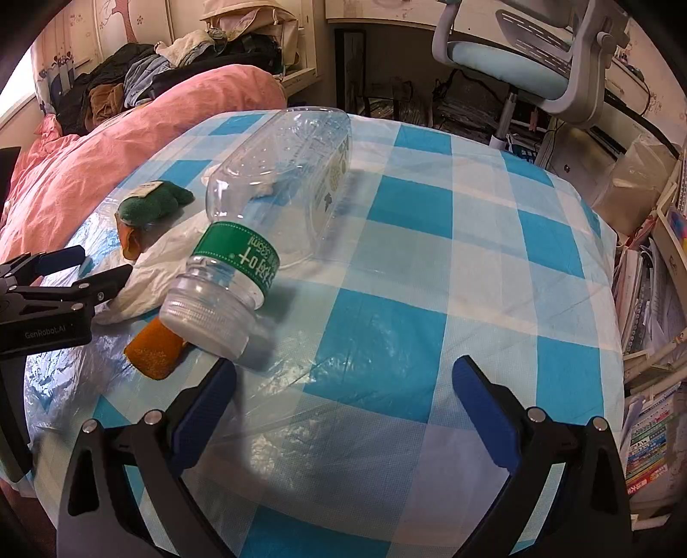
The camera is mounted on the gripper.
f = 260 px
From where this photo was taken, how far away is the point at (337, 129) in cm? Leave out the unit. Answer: 13.3
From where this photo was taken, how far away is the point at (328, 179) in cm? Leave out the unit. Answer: 13.3
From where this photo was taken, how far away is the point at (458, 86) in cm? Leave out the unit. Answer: 87.0
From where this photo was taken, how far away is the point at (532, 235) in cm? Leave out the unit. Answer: 15.5
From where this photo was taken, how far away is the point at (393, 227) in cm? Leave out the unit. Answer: 15.7
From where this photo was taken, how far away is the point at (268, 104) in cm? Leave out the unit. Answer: 40.2
